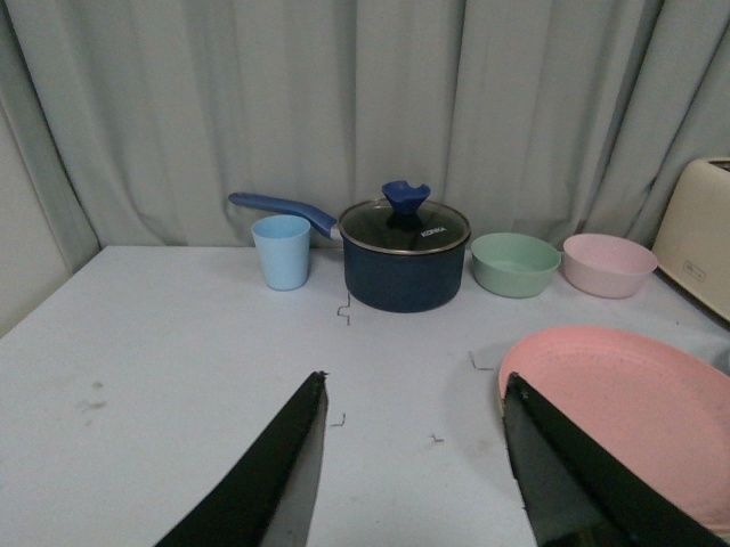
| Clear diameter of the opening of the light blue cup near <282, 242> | 2.6 inches |
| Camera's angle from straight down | 60 degrees |
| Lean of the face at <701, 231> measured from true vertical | 2 degrees |
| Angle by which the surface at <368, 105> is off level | 85 degrees |
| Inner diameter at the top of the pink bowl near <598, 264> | 4.2 inches |
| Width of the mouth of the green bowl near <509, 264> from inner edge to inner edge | 4.2 inches |
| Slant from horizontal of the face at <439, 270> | 85 degrees |
